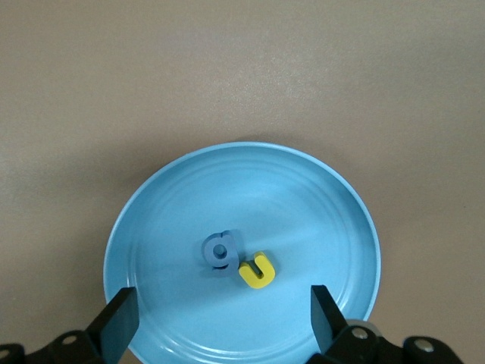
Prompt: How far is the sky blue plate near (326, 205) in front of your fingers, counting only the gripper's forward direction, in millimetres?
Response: about 58 mm

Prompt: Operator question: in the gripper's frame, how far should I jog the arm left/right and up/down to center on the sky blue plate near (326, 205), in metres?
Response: 0.072 m to the right and 0.036 m up

